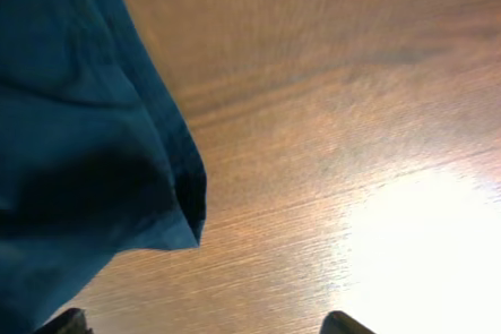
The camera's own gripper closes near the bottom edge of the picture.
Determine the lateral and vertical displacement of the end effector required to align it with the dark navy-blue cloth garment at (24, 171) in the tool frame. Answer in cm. Left by 13.0 cm / down by 2.3 cm
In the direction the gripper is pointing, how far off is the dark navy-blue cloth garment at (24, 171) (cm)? 17.2 cm
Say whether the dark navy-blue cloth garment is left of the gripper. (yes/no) Yes
